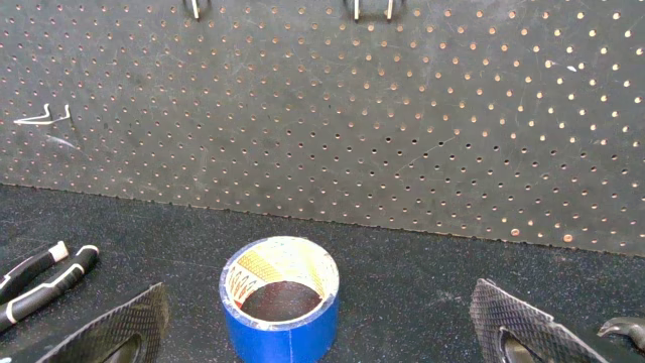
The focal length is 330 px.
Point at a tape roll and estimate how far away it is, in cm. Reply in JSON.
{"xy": [278, 258], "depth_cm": 27.8}
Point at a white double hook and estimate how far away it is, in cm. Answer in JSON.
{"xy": [32, 120], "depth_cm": 40.9}
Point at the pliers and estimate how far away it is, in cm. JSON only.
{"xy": [18, 306], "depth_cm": 26.3}
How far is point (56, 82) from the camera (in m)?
0.378
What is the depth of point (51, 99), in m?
0.389
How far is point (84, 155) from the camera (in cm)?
41.4
